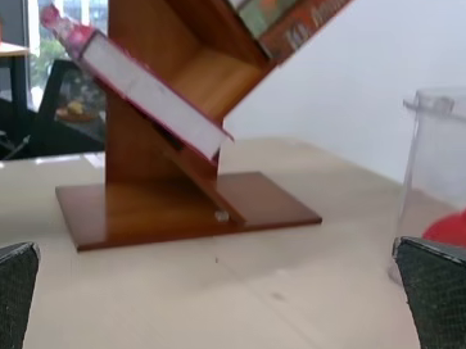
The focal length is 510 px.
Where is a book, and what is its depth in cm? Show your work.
Pixel: (90, 48)
Opposite edges: (41, 11), (220, 147)
Span in the image = √((220 - 41)² + (147 - 11)²) = 225 px
Physical span ≈ 19.6 cm
Distance = focal length × physical span / span in the image = 510 × 19.6 / 225 = 44.4 cm
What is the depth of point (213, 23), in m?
0.537
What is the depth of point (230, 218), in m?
0.590
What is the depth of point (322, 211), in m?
0.635
